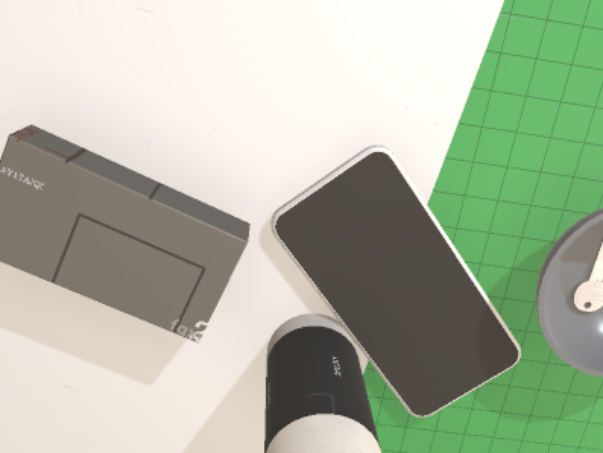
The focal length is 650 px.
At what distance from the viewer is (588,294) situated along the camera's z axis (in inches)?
13.70

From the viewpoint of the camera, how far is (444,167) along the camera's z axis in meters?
0.332

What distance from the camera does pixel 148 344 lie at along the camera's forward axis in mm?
355

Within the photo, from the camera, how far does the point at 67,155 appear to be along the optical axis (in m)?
0.299

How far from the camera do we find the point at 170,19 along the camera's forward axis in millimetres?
304

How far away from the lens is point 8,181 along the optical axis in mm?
294

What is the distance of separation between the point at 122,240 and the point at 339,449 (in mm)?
140

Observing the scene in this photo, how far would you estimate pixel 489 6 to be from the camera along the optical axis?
0.308m

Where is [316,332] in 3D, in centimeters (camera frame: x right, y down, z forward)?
(0.8, 5.4, 33.2)

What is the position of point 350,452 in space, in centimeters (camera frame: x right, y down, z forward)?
(1.9, 8.6, 24.5)

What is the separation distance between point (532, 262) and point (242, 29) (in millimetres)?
193

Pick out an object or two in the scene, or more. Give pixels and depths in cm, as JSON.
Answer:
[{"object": "phone", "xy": [395, 281], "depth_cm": 34.0}, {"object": "box", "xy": [108, 233], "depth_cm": 30.3}, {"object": "key", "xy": [593, 283], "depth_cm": 34.6}]

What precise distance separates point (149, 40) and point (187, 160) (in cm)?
5.9

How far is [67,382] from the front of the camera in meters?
0.361
